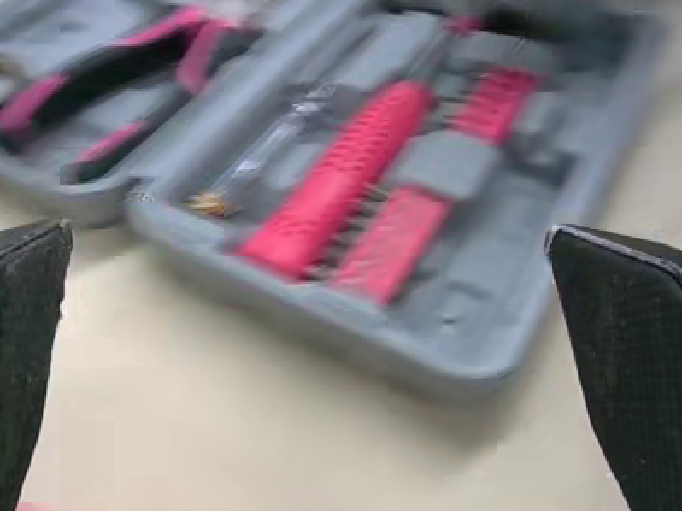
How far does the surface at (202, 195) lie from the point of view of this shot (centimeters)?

Close to 22.1 cm.

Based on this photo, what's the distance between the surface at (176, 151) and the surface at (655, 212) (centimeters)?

Looks like 16.7 cm.

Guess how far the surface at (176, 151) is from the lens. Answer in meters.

The camera is 0.224 m from the surface at (176, 151).

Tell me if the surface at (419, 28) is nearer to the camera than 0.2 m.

No.

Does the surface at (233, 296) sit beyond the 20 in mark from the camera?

No.

